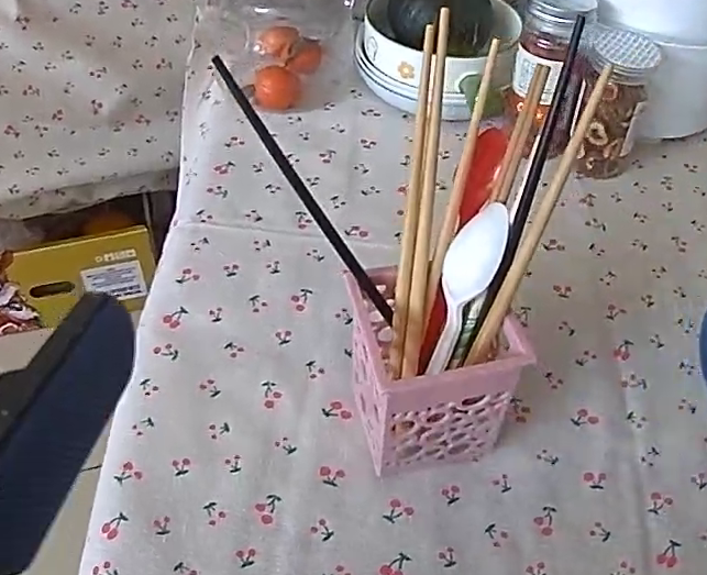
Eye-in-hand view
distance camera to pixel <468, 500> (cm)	36.6
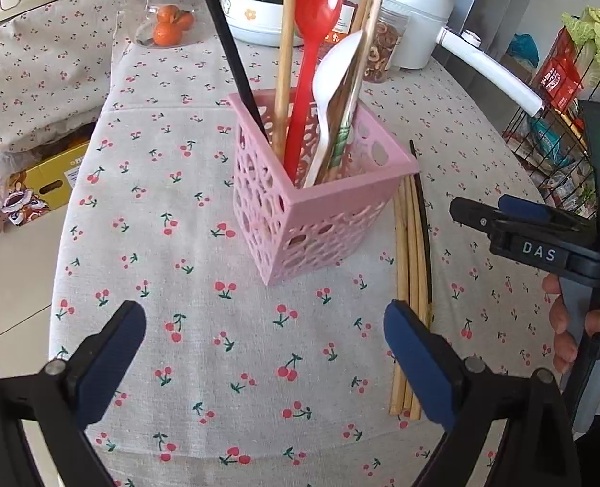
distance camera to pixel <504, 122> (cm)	106.0
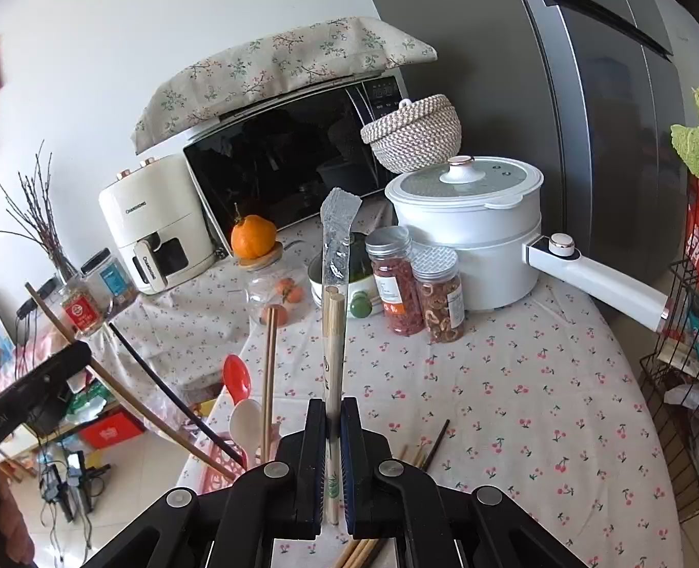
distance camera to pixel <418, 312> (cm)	43.4
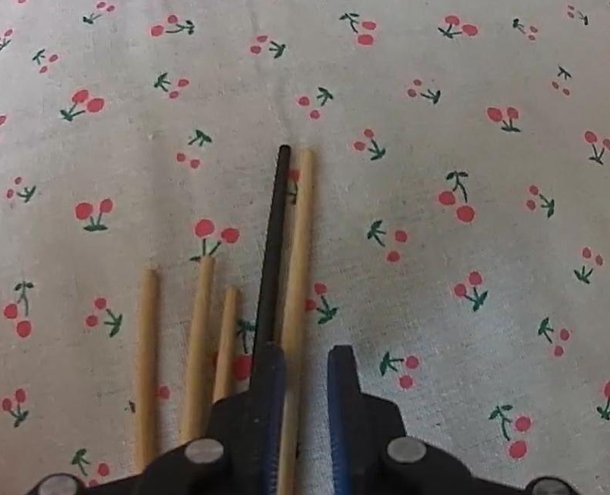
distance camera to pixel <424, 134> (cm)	15.7
